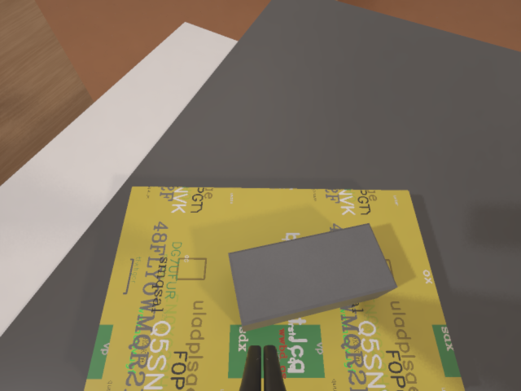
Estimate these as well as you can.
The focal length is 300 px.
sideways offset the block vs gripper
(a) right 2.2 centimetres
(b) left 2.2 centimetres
(a)
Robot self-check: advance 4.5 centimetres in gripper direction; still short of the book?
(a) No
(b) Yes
(b)
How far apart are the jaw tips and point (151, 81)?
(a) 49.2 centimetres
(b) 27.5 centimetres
(b)
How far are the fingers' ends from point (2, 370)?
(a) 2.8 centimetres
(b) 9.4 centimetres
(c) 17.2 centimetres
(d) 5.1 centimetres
(c)
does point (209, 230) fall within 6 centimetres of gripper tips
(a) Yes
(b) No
(b)
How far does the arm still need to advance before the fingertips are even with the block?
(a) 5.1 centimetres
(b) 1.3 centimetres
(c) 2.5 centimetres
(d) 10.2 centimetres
(a)
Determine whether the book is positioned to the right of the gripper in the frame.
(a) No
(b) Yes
(a)
